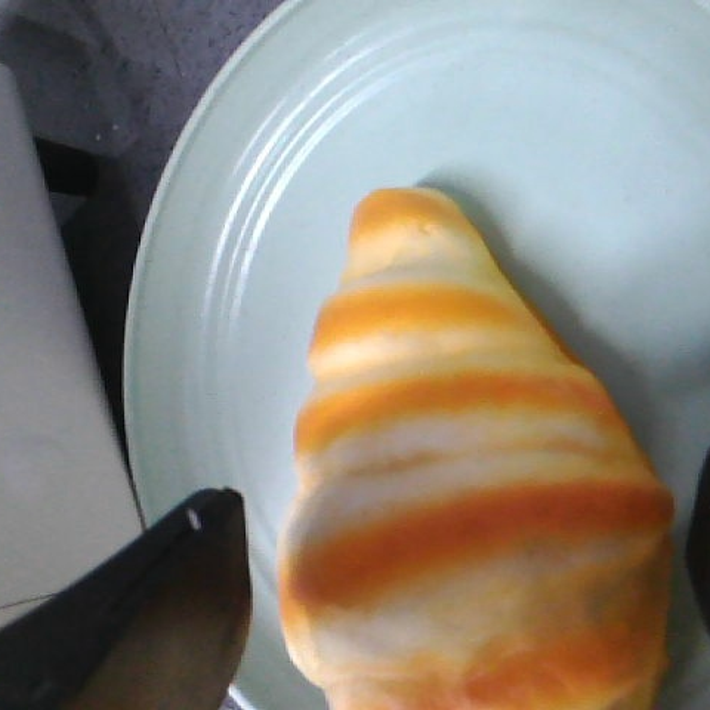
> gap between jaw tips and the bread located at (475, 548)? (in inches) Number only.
0.1
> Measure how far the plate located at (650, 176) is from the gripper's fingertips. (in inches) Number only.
3.5
